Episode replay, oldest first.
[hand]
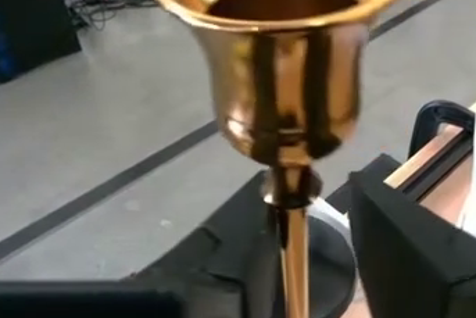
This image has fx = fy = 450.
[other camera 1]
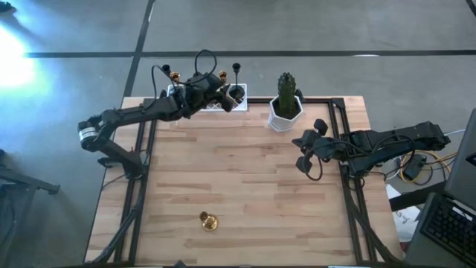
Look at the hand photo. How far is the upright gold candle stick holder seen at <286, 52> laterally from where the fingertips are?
0.8 centimeters left

